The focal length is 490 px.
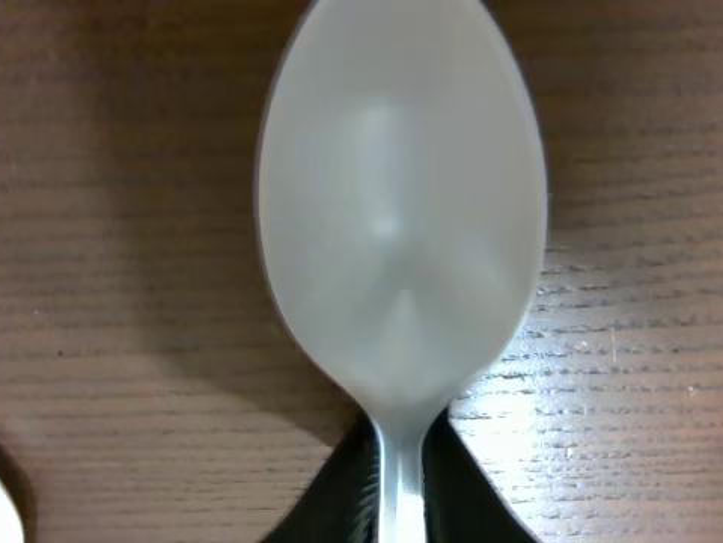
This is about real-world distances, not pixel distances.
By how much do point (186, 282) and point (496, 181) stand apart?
0.051 meters

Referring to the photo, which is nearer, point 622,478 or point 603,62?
point 603,62

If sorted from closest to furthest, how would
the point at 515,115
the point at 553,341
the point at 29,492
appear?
the point at 515,115 → the point at 553,341 → the point at 29,492

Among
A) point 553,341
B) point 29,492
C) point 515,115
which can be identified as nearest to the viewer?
point 515,115

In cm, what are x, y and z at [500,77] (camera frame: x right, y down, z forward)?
(1.7, -2.4, 5.9)

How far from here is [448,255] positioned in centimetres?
6.8

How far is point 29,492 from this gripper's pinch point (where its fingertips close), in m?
0.077

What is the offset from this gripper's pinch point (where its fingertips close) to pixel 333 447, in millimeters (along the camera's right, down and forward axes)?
(-11, 0, 1)

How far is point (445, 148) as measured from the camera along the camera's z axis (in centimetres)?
6.2

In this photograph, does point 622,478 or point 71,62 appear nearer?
point 71,62

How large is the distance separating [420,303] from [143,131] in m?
0.046

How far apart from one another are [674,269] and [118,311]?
0.092m

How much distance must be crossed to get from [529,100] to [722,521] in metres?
0.102

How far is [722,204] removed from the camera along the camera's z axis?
70 millimetres

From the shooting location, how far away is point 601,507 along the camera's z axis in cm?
10.0

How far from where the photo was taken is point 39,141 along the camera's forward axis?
73 millimetres

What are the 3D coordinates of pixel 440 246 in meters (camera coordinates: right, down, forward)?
(0.011, -0.003, 0.067)

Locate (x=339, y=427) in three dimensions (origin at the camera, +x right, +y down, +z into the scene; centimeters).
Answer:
(-0.4, 3.0, 9.4)

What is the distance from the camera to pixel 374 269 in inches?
2.72

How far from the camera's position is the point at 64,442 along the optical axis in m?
0.099

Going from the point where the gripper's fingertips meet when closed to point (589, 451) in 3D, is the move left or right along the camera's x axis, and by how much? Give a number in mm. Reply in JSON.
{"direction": "right", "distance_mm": 39}

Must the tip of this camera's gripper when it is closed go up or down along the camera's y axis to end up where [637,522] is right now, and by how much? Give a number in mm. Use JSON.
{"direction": "down", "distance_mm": 21}

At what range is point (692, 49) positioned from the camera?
0.061 m

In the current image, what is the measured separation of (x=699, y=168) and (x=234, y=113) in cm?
6.7

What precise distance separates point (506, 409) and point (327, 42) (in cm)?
6.9

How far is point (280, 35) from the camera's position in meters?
0.064
